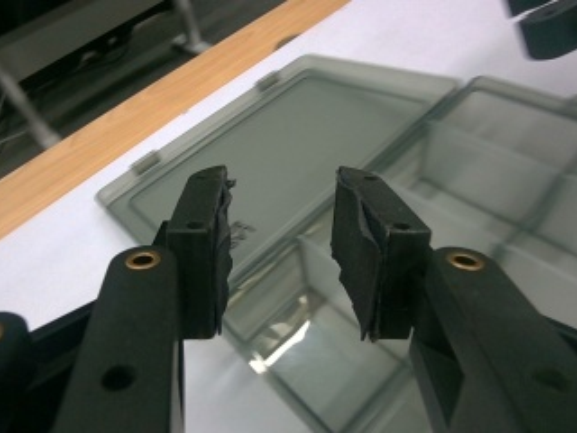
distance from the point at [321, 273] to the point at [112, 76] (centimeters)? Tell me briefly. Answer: Straight line: 185.8 centimetres.
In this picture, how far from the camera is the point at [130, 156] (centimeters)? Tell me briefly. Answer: It's roughly 28.4 centimetres from the lens.
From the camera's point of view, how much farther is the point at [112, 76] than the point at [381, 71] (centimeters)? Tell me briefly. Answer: 142.0 centimetres behind.
